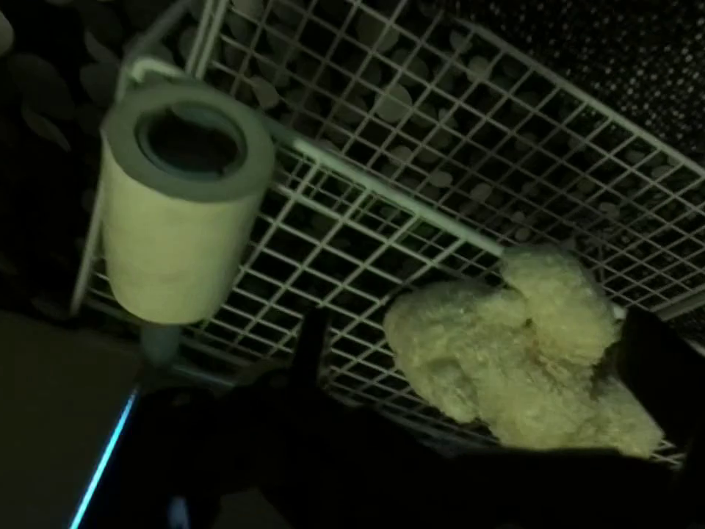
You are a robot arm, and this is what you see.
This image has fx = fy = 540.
the spot at pixel column 443, row 159 z distance from camera (inches): 19.0
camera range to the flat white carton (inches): Flat white carton not visible
